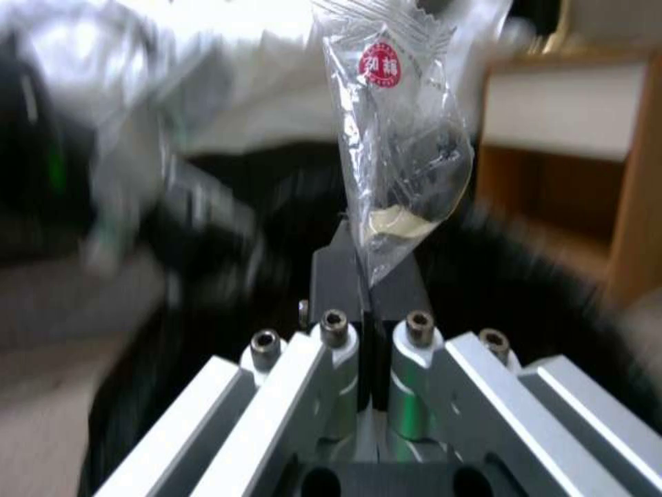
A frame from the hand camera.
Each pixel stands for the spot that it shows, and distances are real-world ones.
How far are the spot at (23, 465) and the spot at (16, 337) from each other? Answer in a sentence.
A straight line from the spot at (23, 465) to the spot at (16, 337) would be 309 millimeters long.

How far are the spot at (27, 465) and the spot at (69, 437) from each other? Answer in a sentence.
A straight line from the spot at (27, 465) to the spot at (69, 437) would be 52 millimeters long.

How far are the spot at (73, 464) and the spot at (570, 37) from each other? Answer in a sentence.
A straight line from the spot at (73, 464) to the spot at (570, 37) would be 1147 millimeters long.

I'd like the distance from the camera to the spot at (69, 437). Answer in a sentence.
The depth at the spot at (69, 437) is 545 millimeters.

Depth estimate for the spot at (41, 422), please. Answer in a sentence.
The estimated depth of the spot at (41, 422) from the camera is 579 millimeters.

